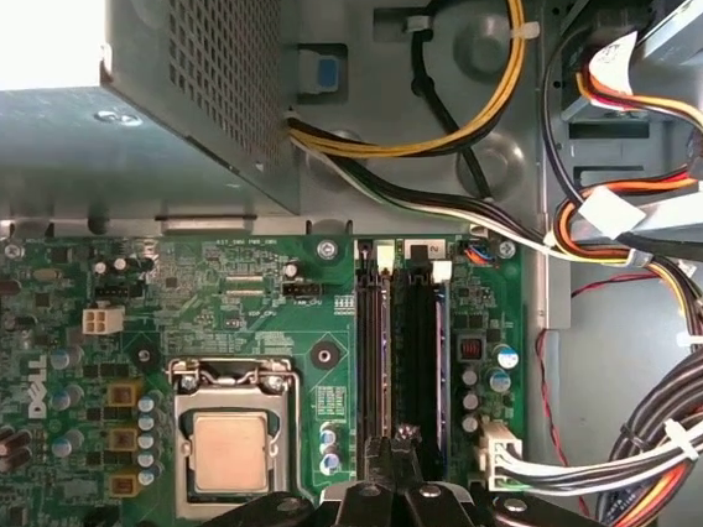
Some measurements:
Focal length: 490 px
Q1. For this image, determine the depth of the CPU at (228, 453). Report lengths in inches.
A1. Looks like 7.7 in.

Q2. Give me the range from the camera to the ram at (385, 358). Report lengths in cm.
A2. It's about 18.2 cm away.

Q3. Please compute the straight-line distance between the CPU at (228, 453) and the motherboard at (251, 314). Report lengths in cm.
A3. 5.6 cm

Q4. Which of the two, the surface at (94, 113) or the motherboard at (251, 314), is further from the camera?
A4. The motherboard at (251, 314) is further away.

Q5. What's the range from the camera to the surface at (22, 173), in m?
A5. 0.119 m.

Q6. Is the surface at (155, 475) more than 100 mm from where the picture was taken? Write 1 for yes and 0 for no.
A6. 1

